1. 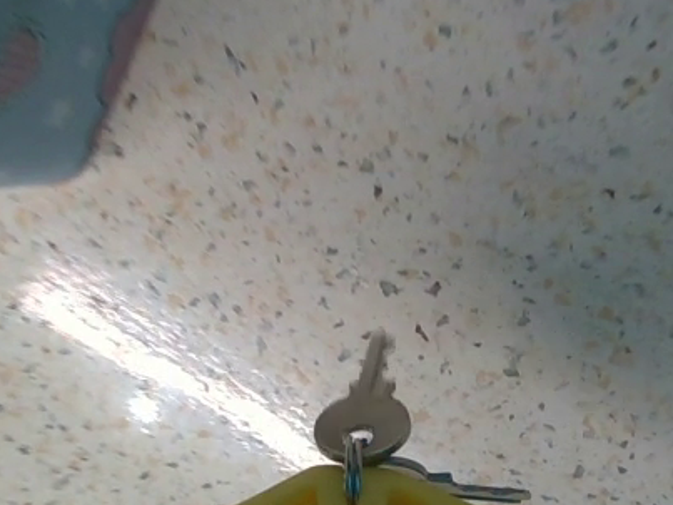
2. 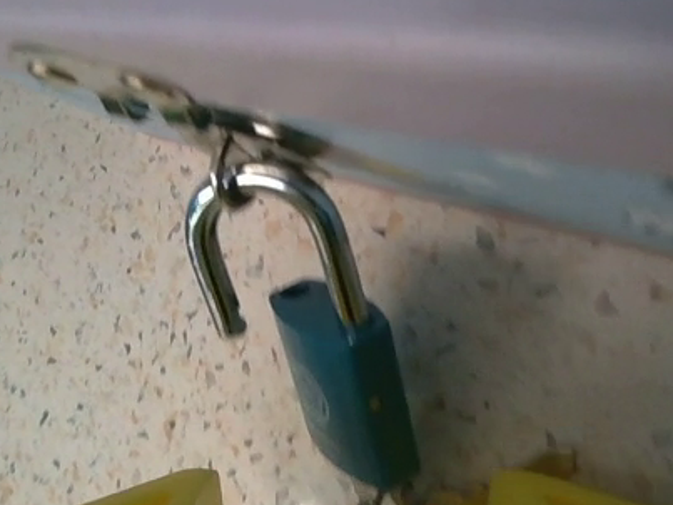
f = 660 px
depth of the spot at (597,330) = 9.3 cm
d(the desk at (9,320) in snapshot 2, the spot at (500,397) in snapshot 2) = 14.3 cm
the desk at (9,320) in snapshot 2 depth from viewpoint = 18.2 cm
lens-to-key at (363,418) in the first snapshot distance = 9.6 cm
